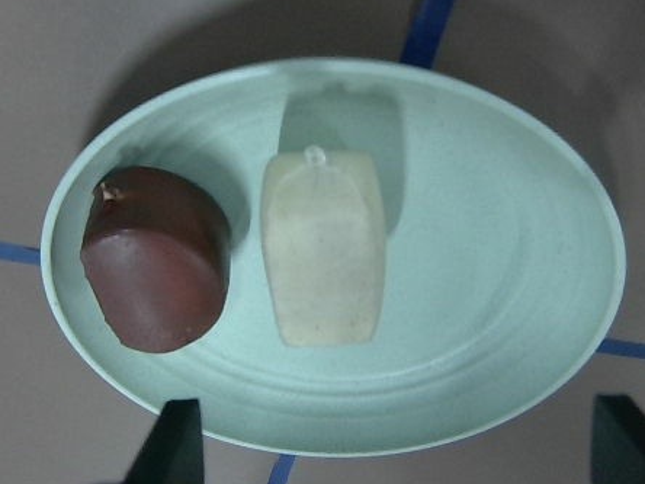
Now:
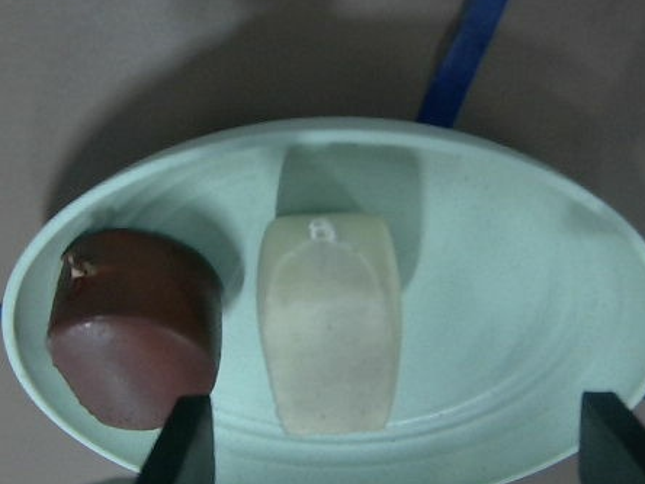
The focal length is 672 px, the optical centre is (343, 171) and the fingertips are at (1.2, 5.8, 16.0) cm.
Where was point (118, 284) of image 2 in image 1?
[142, 206]
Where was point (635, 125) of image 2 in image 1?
[583, 77]
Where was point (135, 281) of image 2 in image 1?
[157, 205]
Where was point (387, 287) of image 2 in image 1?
[370, 203]
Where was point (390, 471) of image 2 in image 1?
[385, 421]
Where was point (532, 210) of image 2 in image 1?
[500, 153]
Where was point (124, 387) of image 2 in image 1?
[145, 301]
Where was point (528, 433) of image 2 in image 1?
[508, 379]
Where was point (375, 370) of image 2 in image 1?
[362, 282]
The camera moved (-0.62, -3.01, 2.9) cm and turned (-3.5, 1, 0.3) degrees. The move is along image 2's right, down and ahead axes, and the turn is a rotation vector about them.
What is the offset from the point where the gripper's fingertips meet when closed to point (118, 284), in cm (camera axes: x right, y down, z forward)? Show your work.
Match in image 1: (142, 206)
Lens distortion: small
Corrected for the turn = (142, 206) rotated by (3.5, -1, -0.3) degrees = (130, 166)
Shift in y = 166 - 284 = -118 px
Pixels from centre = 166 - 171 = -5 px
Depth = (focal length × move down - pixels from centre × move ahead) / shift = (672 × (-3.01) - (-5) × 2.9) / (-118) = (-2022.72 - (-14.5)) / (-118) = -2008.22 / (-118) = 17.0 cm
Right of the camera = (x - centre x) × depth / focal length = (118 - 343) × 17.0 / 672 = -5.7 cm
Down from the camera = (y - centre y) × depth / focal length = (284 - 171) × 17.0 / 672 = 2.9 cm
From the fingertips = (right, down, depth) - fingertips = (-5.7, 2.9, 17.0) - (1.2, 5.8, 16.0) = (-6.9, -2.9, 1.0) cm
Between the fingers? no
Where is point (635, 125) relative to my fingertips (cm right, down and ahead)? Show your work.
Match in image 1: (583, 77)
Lens distortion: small
Corrected for the turn = (583, 77) rotated by (3.5, -1, -0.3) degrees = (572, 34)
Shift in y = 34 - 125 = -91 px
Pixels from centre = 34 - 171 = -137 px
Depth = (focal length × move down - pixels from centre × move ahead) / shift = (672 × (-3.01) - (-137) × 2.9) / (-91) = (-2022.72 - (-397.3)) / (-91) = -1625.42 / (-91) = 17.9 cm
Right of the camera = (x - centre x) × depth / focal length = (635 - 343) × 17.9 / 672 = 7.8 cm
Down from the camera = (y - centre y) × depth / focal length = (125 - 171) × 17.9 / 672 = -1.2 cm
From the fingertips = (right, down, depth) - fingertips = (7.8, -1.2, 17.9) - (1.2, 5.8, 16.0) = (6.6, -7.0, 1.9) cm
Between the fingers? no
